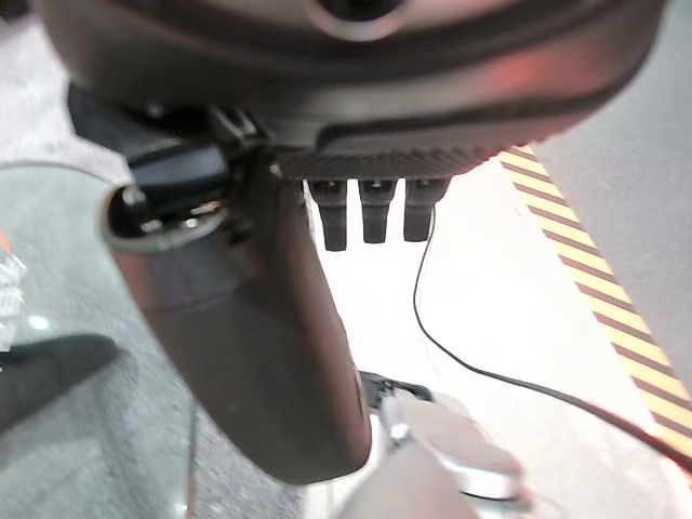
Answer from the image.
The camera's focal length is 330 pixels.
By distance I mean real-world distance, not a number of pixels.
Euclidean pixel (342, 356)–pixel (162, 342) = 0.05 meters
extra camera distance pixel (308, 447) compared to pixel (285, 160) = 0.03 meters
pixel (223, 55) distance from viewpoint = 0.04 meters
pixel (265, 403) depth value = 0.08 meters
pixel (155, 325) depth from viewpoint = 0.06 meters
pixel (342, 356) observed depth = 0.09 meters
